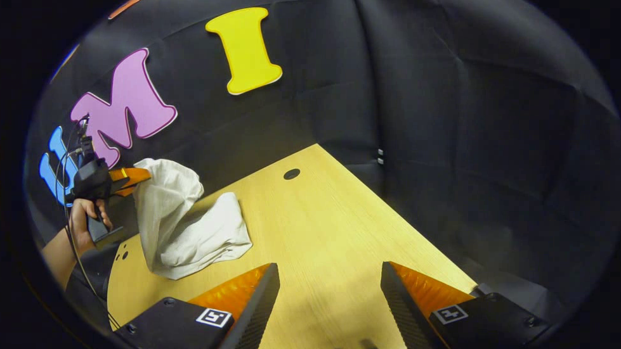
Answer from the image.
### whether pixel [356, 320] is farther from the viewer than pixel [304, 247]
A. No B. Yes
A.

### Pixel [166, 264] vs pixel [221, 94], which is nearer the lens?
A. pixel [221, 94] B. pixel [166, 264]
B.

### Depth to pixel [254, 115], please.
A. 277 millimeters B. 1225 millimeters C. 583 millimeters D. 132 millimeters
C.

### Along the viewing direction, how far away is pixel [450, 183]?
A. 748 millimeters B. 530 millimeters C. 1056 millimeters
B.

